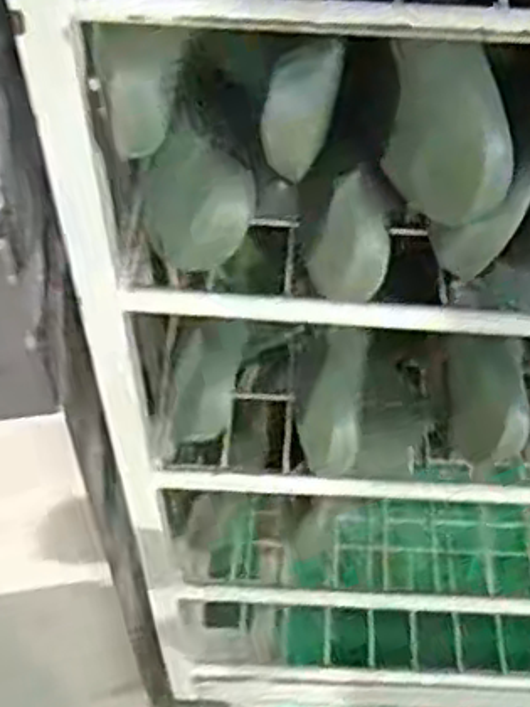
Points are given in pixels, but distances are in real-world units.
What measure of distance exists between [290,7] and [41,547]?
70.8cm

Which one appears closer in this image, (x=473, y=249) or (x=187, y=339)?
(x=473, y=249)

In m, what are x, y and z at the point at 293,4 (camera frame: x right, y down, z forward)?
(0.014, -0.167, 0.485)

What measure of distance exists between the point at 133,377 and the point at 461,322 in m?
0.237

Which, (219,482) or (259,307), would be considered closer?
(259,307)

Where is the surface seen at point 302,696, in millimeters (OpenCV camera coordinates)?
(48, 427, 1324)

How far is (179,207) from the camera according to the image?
63.2 cm

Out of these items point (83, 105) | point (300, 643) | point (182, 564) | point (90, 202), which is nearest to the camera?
point (83, 105)

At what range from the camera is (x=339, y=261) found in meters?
0.658

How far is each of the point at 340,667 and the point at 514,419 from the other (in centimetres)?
56.9

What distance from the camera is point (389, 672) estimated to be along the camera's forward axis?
1309mm

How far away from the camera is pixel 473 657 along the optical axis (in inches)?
51.49

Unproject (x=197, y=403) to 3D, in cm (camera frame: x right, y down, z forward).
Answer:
(-5.4, 3.9, 84.4)

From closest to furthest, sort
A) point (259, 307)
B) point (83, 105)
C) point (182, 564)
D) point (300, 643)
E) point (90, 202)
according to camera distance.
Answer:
point (83, 105) < point (90, 202) < point (259, 307) < point (182, 564) < point (300, 643)

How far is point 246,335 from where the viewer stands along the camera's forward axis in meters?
0.844

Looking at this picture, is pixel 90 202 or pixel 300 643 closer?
pixel 90 202

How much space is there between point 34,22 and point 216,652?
0.979 metres

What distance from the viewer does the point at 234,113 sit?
67.4 cm

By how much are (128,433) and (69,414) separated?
0.430ft

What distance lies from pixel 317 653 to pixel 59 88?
0.948 meters

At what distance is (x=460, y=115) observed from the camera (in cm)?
55.4

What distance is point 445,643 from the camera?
1.317 m

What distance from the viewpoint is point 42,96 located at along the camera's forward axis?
1.732 ft
